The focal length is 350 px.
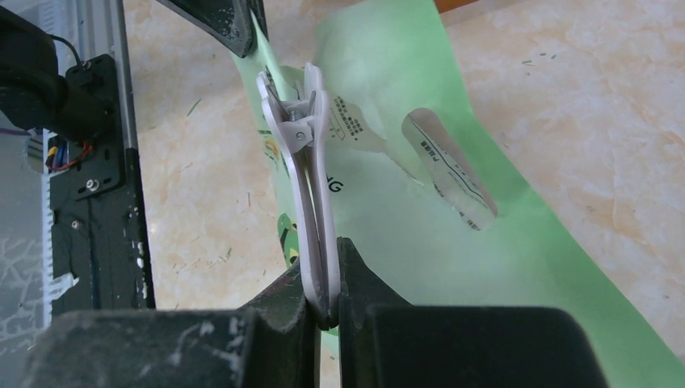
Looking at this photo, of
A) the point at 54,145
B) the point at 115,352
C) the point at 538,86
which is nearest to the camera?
the point at 115,352

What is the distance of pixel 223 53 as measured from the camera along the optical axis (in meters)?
0.442

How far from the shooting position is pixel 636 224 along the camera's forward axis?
300 mm

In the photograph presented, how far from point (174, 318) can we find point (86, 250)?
46.4 centimetres

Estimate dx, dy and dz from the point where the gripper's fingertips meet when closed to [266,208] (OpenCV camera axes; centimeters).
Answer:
(-7.7, -0.8, 22.5)

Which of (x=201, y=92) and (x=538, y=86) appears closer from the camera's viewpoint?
(x=538, y=86)

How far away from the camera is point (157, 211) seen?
401mm

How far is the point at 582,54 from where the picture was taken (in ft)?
1.142

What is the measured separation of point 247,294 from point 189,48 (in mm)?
329

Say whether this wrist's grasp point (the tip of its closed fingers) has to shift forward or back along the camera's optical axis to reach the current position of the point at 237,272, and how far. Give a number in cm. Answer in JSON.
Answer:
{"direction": "forward", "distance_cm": 21.3}

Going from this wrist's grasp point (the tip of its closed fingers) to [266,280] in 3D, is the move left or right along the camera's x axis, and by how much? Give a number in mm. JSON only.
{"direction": "left", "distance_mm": 74}

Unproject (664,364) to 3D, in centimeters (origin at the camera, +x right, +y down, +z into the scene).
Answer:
(24.8, 13.0, 26.7)

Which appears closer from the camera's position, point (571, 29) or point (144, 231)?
point (571, 29)

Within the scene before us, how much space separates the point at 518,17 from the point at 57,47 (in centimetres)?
61.8

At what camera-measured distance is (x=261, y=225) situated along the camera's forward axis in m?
0.370

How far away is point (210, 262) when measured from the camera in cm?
37.1

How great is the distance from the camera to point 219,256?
37.1 cm

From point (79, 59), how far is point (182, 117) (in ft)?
0.657

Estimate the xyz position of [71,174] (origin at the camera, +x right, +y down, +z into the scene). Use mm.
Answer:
(-336, -28, 428)

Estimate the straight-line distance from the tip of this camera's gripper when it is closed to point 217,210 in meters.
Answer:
0.272

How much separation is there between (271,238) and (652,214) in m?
0.349

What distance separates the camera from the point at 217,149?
1.333 ft

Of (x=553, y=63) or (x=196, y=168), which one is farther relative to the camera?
(x=196, y=168)

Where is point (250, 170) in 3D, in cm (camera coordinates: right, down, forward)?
(-10.3, -2.8, 39.0)

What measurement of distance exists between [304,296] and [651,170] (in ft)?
1.192

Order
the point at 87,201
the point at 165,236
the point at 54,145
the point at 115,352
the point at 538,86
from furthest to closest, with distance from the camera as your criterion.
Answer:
the point at 54,145, the point at 87,201, the point at 165,236, the point at 538,86, the point at 115,352

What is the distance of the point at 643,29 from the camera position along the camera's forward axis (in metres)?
0.342
